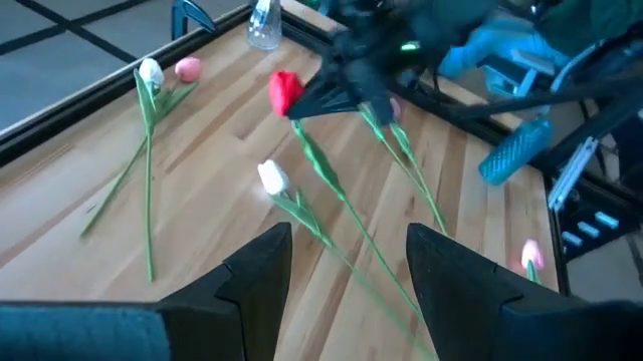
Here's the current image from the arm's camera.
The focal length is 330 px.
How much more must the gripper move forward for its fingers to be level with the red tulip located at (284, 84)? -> Approximately 255 millimeters.
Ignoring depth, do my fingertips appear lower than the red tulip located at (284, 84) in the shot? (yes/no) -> Yes.
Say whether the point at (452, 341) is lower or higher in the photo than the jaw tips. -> Lower.
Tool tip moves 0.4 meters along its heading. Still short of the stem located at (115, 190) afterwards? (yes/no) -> No.
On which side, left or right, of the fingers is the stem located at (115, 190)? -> Left.
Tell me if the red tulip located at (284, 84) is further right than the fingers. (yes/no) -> No.
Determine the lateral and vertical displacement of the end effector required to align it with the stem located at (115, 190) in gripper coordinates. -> 258 millimeters left, 83 millimeters down.
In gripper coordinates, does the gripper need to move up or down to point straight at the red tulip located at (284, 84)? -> Up.
